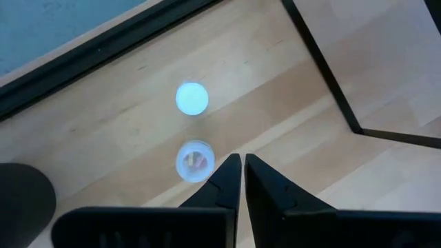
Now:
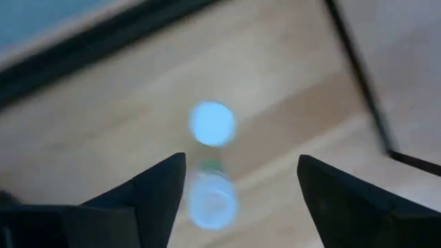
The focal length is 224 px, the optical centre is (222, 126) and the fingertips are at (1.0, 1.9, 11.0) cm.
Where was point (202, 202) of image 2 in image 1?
[188, 161]
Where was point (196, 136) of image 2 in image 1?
[182, 109]
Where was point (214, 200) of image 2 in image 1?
[198, 159]
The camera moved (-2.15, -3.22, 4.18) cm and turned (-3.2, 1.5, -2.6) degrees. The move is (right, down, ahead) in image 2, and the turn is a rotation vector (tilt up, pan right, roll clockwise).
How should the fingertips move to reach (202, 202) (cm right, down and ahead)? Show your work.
Same point in image 1: (188, 161)
Lens distortion: small
Corrected for the turn = (188, 161) rotated by (3.2, -1.5, 2.6) degrees = (181, 147)
Parallax in y = 147 - 202 = -55 px
Pixels from centre = 147 - 126 = 21 px
Depth = (focal length · move down - pixels from centre · move ahead) / parallax = (224 · (-3.22) - 21 · 4.18) / (-55) = (-721.28 - 87.78) / (-55) = -809.06 / (-55) = 14.7 cm
Right of the camera = (x - centre x) · depth / focal length = (202 - 222) · 14.7 / 224 = -1.3 cm
Down from the camera = (y - centre y) · depth / focal length = (202 - 126) · 14.7 / 224 = 5.0 cm
From the fingertips = (right, down, depth) - fingertips = (-1.3, 5.0, 14.7) - (1.0, 1.9, 11.0) = (-2.3, 3.1, 3.7) cm
Is that point where the fingertips would close? no
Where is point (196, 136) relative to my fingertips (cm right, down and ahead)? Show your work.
Same point in image 1: (182, 109)
Lens distortion: small
Corrected for the turn = (182, 109) rotated by (3.2, -1.5, 2.6) degrees = (177, 94)
Parallax in y = 94 - 136 = -42 px
Pixels from centre = 94 - 126 = -32 px
Depth = (focal length · move down - pixels from centre · move ahead) / parallax = (224 · (-3.22) - (-32) · 4.18) / (-42) = (-721.28 - (-133.76)) / (-42) = -587.52 / (-42) = 14.0 cm
Right of the camera = (x - centre x) · depth / focal length = (196 - 222) · 14.0 / 224 = -1.6 cm
Down from the camera = (y - centre y) · depth / focal length = (136 - 126) · 14.0 / 224 = 0.6 cm
From the fingertips = (right, down, depth) - fingertips = (-1.6, 0.6, 14.0) - (1.0, 1.9, 11.0) = (-2.6, -1.3, 3.0) cm
Is that point where the fingertips would close? no
